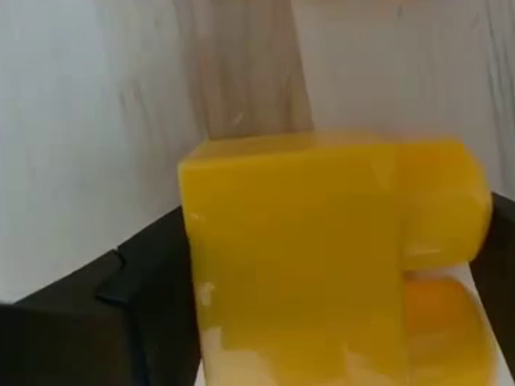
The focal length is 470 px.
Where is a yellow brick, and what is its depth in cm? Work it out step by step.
Location: (324, 249)
Endpoints: (192, 259), (474, 259)
Size in pixels = 474 − 192 = 282 px
Real size ≈ 5.2 cm
Depth = focal length × real size ÷ size in pixels = 470 × 5.2 ÷ 282 = 8.7 cm
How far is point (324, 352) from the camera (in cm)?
8.2
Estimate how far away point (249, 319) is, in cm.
8.0
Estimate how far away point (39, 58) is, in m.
0.104
